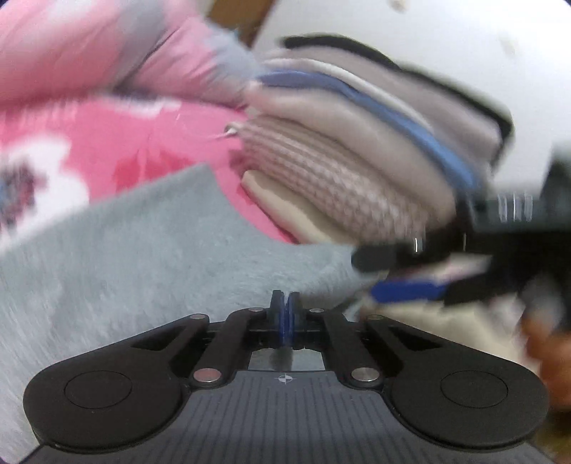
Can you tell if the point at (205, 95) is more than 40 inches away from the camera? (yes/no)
no
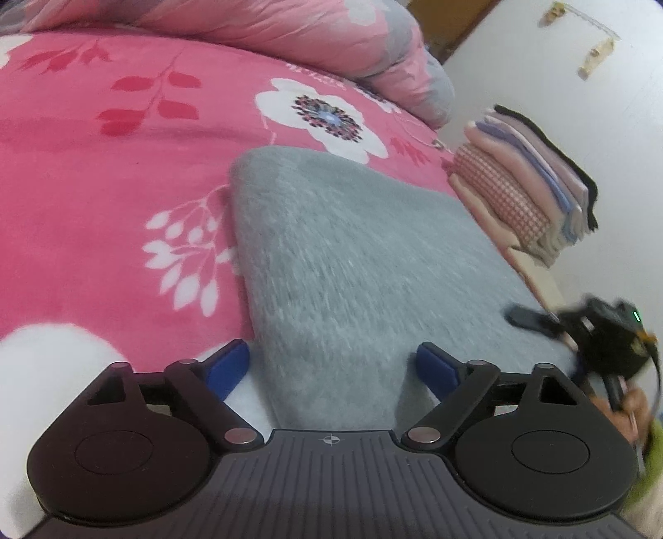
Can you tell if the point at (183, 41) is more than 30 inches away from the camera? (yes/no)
no
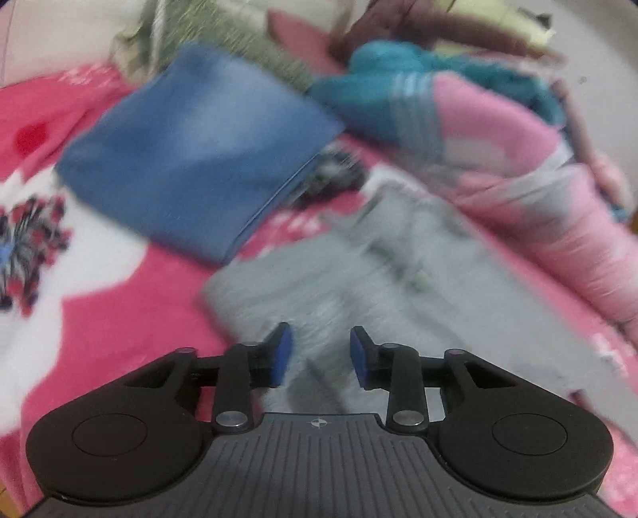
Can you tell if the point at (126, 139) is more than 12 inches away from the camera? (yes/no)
no
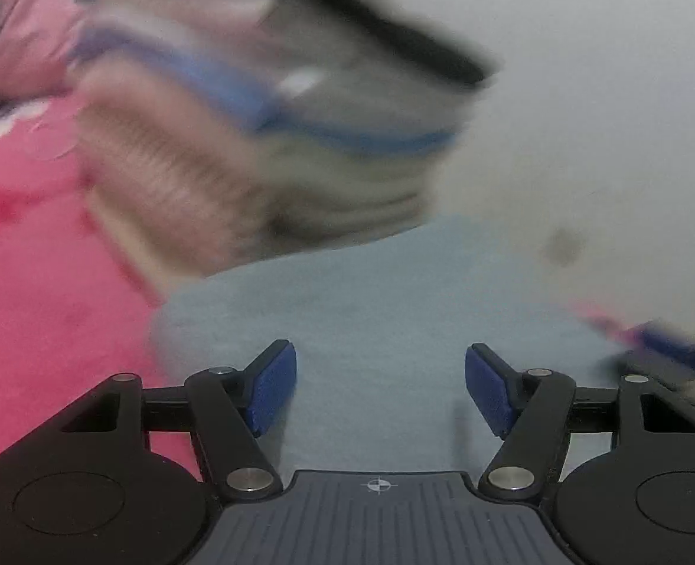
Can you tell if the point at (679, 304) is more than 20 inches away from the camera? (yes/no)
yes
